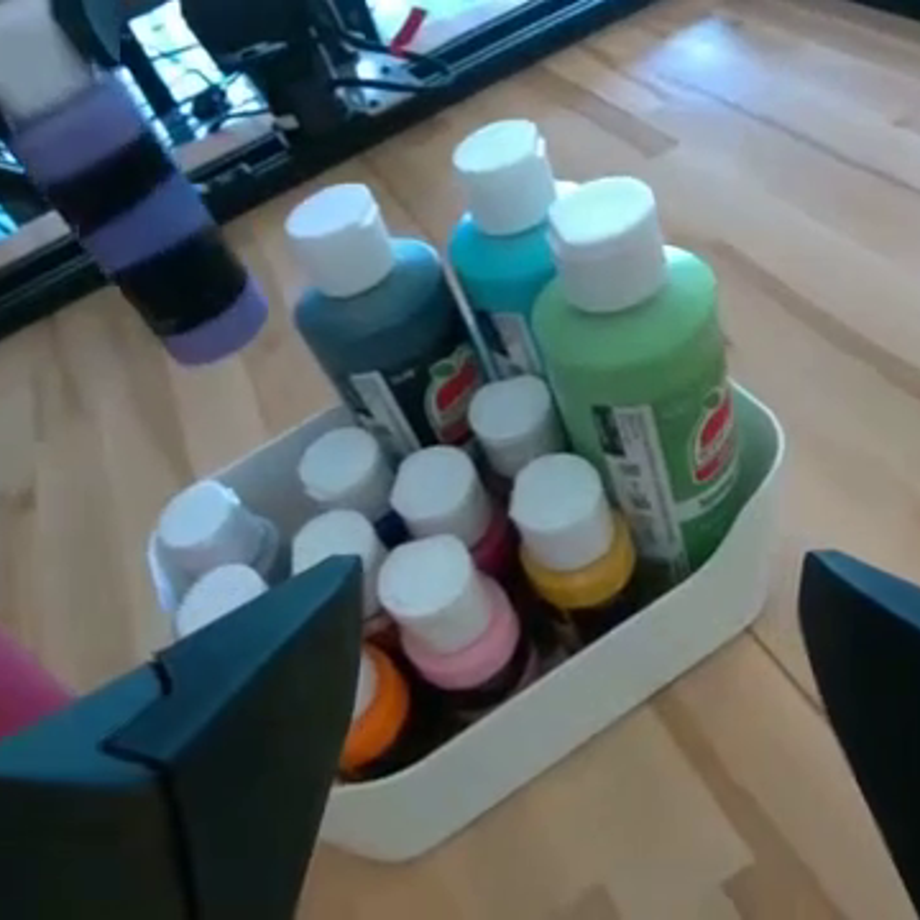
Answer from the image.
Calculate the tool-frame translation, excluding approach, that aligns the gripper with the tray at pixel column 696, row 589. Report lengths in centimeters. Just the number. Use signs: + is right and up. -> +4.2, -7.5
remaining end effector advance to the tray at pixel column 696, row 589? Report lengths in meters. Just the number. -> 0.132
